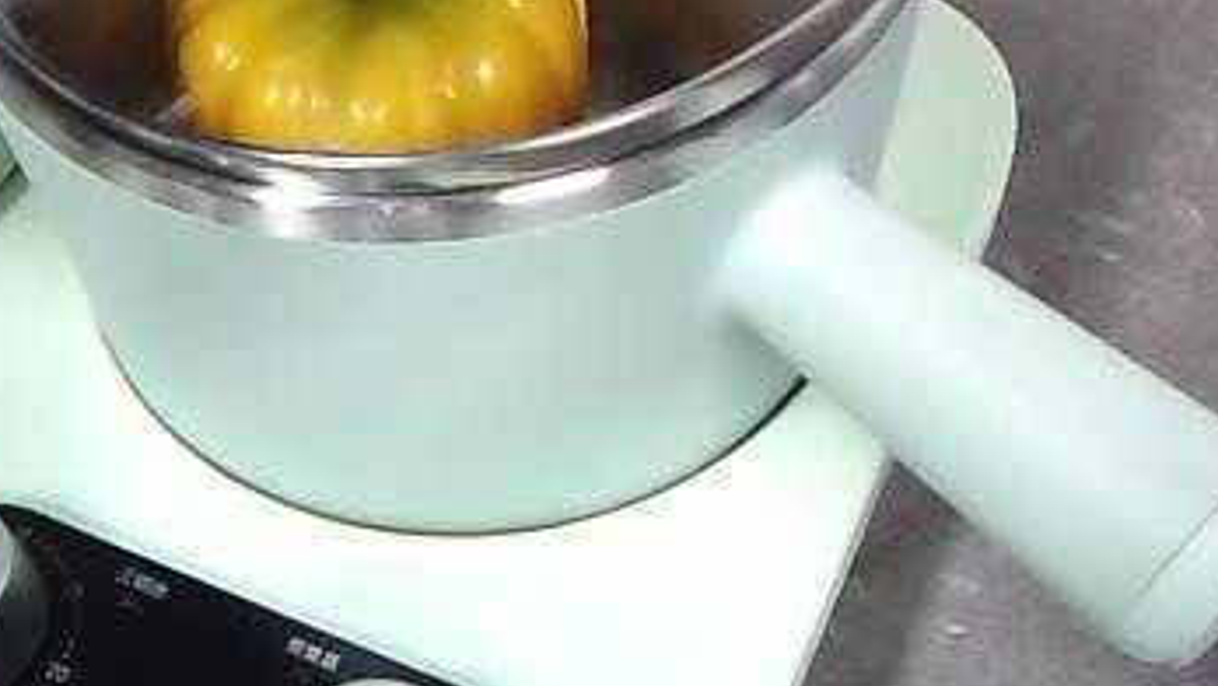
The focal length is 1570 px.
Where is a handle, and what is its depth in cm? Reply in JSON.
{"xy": [1132, 495], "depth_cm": 20.0}
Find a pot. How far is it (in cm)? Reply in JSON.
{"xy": [516, 334], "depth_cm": 23.1}
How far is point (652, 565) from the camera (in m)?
0.27
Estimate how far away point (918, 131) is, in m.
0.33
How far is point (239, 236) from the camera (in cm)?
21.9
